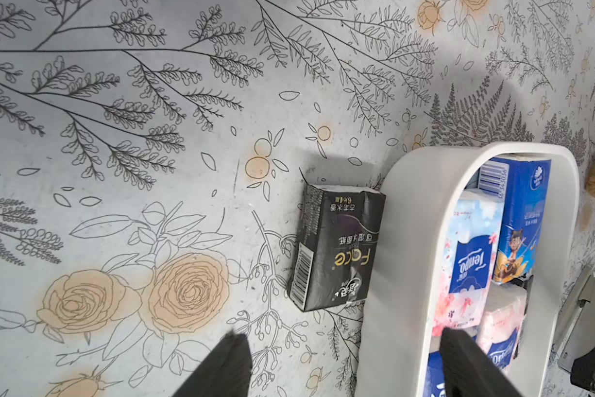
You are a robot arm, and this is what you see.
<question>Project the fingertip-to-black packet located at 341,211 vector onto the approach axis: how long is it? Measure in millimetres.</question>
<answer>82 mm</answer>
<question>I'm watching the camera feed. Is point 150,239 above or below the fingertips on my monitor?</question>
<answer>above</answer>
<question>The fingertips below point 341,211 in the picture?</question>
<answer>yes</answer>
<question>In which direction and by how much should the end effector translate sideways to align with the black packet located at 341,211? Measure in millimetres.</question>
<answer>2 mm to the right</answer>
